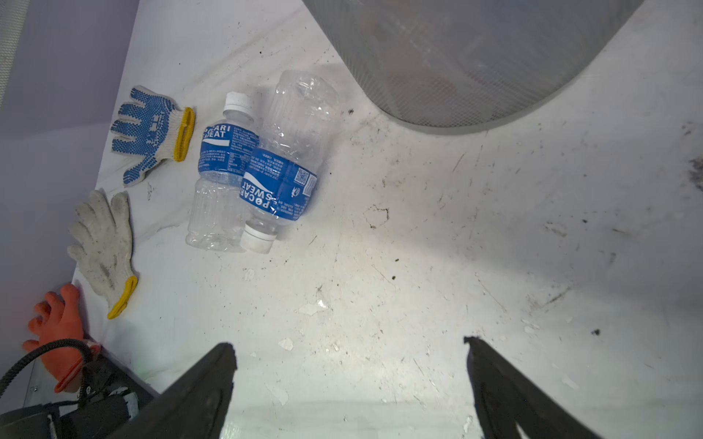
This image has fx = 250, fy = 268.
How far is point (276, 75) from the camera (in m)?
0.31
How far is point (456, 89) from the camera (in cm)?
15.3
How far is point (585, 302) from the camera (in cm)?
16.9
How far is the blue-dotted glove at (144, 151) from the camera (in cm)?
38.9
